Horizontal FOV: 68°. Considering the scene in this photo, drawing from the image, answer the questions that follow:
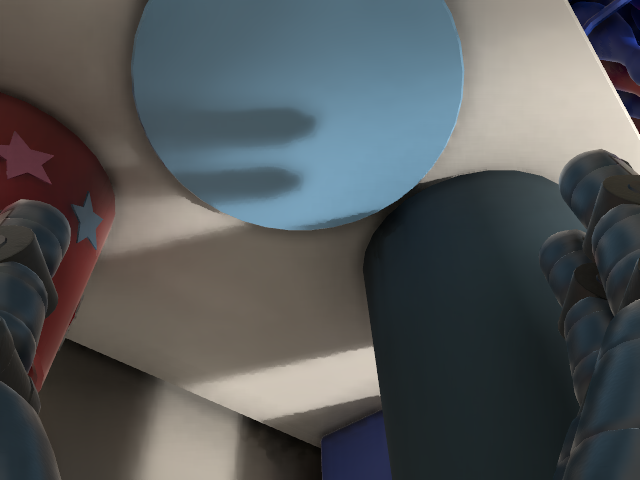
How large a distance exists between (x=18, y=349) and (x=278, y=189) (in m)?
0.124

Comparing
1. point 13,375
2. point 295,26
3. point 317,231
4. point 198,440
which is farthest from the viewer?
point 198,440

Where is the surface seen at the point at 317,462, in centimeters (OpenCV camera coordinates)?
(-0.2, 18.8, 40.1)

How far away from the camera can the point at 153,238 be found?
0.229 metres

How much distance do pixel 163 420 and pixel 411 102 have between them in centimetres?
26.0

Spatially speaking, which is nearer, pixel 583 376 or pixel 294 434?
pixel 583 376

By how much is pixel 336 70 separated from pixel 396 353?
0.105 meters

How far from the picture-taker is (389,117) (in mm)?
177

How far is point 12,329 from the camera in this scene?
86 millimetres

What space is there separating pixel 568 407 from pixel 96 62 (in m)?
0.188

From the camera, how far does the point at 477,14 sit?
0.539ft

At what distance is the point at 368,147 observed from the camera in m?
0.186

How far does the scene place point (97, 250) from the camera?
7.72 inches

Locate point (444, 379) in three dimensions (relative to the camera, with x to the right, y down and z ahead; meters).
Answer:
(0.040, 0.045, 0.153)

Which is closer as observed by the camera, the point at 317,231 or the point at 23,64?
the point at 23,64

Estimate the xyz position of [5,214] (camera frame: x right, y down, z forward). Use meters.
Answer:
(-0.078, -0.006, 0.118)

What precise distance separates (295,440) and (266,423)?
0.051m

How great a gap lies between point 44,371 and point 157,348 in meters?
0.136

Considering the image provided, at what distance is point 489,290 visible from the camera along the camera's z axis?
0.163m

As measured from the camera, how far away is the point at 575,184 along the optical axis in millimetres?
114

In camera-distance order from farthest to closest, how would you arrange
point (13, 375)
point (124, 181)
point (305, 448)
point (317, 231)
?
point (305, 448) > point (317, 231) > point (124, 181) > point (13, 375)

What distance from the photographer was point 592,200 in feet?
0.345

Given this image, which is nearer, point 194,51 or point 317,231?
point 194,51
